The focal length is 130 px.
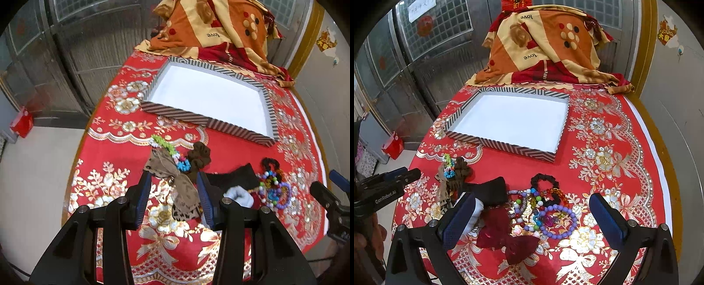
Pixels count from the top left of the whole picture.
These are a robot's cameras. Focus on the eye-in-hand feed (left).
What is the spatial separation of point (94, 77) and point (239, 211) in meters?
1.18

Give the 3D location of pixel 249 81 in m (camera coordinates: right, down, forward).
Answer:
(0.254, -0.204, 0.362)

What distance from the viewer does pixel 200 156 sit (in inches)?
8.86

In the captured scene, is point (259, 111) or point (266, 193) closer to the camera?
point (266, 193)

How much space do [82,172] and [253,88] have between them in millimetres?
534

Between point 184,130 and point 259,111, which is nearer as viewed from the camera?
point 184,130

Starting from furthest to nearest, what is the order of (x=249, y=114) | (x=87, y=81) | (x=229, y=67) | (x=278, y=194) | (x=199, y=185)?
(x=87, y=81)
(x=229, y=67)
(x=249, y=114)
(x=278, y=194)
(x=199, y=185)

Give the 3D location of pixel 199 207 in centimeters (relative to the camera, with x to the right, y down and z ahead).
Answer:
(4.3, 10.7, 20.4)

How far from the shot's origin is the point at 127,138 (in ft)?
0.88

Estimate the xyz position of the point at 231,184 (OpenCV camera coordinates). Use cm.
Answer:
(9.8, 6.9, 20.5)

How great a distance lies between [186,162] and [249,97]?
0.31 m

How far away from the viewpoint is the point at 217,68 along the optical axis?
0.37 meters

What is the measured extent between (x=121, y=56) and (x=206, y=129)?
0.81 metres

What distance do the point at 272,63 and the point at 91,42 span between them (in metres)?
1.22

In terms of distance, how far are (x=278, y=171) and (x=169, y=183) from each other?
0.812ft

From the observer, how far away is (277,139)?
252 mm

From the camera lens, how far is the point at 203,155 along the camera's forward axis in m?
0.22

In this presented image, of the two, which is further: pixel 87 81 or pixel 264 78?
pixel 87 81

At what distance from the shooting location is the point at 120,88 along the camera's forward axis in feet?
1.09

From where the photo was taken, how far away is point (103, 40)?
588mm

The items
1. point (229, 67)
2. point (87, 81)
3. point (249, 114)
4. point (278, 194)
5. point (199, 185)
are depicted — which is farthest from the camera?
point (87, 81)

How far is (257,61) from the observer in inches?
17.05

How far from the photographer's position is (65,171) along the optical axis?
3.336 ft
